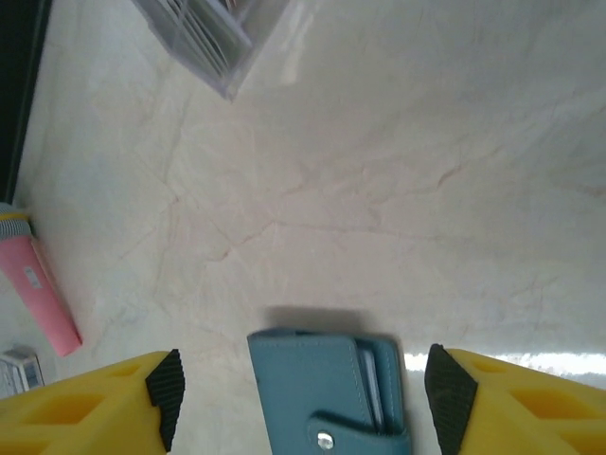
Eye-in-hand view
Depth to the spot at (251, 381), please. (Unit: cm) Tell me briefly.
23.8cm, roughly.
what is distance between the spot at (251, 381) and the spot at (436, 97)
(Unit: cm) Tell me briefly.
About 19.5cm.
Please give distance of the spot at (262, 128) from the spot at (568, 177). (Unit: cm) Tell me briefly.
Looks like 13.8cm.
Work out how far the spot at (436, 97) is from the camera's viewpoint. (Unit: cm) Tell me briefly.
Maybe 14.6cm.
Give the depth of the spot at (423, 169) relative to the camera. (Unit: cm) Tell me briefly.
Estimated at 15.3cm.
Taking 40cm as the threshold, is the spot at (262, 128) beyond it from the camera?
no
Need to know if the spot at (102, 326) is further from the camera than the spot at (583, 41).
yes
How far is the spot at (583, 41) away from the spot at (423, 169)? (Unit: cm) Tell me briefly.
~6.3cm
